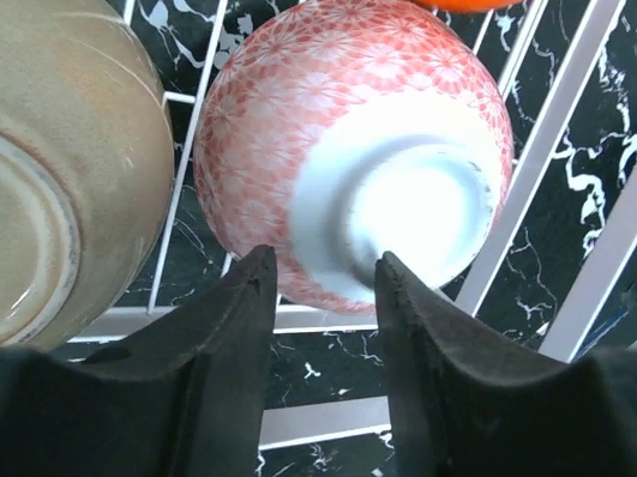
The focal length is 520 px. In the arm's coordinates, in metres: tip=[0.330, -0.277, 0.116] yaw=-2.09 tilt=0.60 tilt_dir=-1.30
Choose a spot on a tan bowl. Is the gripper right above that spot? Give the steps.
Tan bowl: at (2, 150)
Where the gripper would land: (318, 251)
Offset right in the picture ≈ -0.069 m
Offset up in the picture ≈ 0.047 m
Picture right, in the arm's axes = (cos(yaw), sin(yaw)) = (cos(-2.09), sin(-2.09)) = (-0.496, -0.868)
Picture up, in the arm's axes = (-sin(yaw), cos(yaw)) = (0.868, -0.496)
Move = offset right × picture right + offset up × picture up = -0.069 × (-0.496, -0.868) + 0.047 × (0.868, -0.496) = (0.075, 0.037) m
Target = tip + move = (0.330, -0.277) + (0.075, 0.037) = (0.405, -0.240) m
Length of the move = √(0.075² + 0.037²) = 0.084 m
Lined up (within 0.02 m)? 0.084 ≥ 0.02, so no
